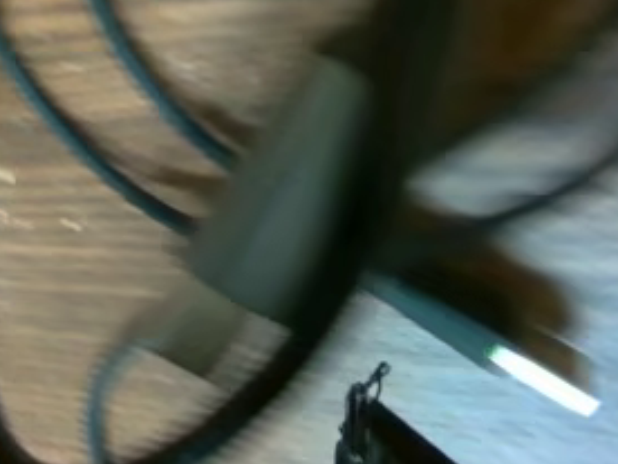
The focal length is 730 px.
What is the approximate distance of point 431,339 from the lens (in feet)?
0.49

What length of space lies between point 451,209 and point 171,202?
5.5 cm

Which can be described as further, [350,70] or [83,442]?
[83,442]

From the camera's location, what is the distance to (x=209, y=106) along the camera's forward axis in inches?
5.50

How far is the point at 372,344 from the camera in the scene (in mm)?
154

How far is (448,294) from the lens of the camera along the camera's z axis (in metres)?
0.14

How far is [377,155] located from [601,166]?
1.37 inches

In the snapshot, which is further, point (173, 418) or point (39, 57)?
point (173, 418)

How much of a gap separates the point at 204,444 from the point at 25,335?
0.172 ft

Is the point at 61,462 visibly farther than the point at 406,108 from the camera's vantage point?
Yes

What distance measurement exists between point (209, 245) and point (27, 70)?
5.4 cm

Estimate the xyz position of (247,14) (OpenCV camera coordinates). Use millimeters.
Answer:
(-11, -39, 130)

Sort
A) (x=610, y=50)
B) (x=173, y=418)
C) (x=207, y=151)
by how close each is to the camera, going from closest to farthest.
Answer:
(x=610, y=50) < (x=207, y=151) < (x=173, y=418)

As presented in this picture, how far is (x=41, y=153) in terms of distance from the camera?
6.05 inches

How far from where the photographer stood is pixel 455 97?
0.13 metres

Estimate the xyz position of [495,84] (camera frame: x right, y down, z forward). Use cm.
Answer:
(3.0, -2.4, 12.6)

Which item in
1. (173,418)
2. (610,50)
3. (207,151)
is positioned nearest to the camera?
(610,50)

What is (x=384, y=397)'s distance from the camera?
0.16 meters

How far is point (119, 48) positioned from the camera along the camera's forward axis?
0.450 feet

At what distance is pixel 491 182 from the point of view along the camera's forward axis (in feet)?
0.44

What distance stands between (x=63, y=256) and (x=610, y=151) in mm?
112

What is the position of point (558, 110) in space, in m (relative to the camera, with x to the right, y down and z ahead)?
(0.039, -0.020, 0.126)

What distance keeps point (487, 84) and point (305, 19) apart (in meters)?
0.03
